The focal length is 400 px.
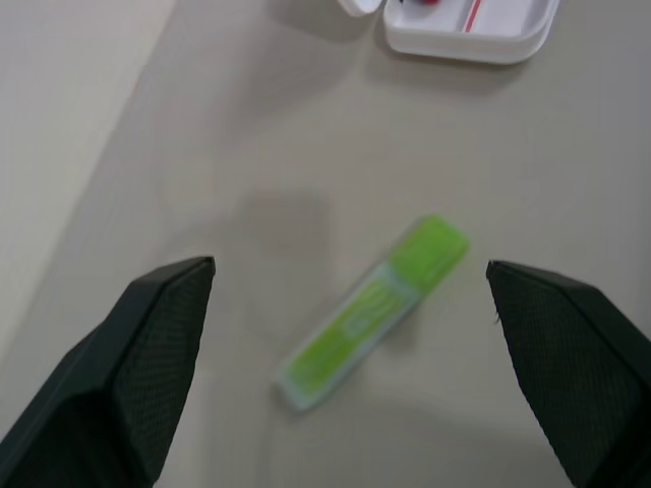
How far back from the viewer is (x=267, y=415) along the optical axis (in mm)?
192

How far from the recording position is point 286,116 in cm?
24.5

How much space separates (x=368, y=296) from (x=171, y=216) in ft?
0.457

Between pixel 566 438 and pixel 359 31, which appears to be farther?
pixel 359 31

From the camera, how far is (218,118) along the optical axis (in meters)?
0.264

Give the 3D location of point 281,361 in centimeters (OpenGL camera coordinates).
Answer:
(-2.1, -5.8, -19.9)

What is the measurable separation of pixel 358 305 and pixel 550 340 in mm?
119

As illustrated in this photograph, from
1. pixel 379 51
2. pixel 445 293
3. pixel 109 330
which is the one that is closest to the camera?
pixel 109 330

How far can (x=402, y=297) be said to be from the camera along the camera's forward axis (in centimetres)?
18.6

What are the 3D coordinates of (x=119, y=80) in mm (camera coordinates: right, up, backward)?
(-161, 131, -313)

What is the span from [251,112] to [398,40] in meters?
0.098

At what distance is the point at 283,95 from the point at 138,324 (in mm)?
215

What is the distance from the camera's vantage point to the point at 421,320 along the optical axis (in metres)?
0.184

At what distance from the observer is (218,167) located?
251 millimetres

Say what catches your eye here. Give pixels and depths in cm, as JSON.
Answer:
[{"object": "green marker", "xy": [371, 310], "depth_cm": 18.9}]

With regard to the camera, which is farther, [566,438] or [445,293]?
[445,293]

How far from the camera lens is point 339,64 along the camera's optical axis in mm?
242

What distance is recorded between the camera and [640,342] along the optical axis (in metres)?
0.063
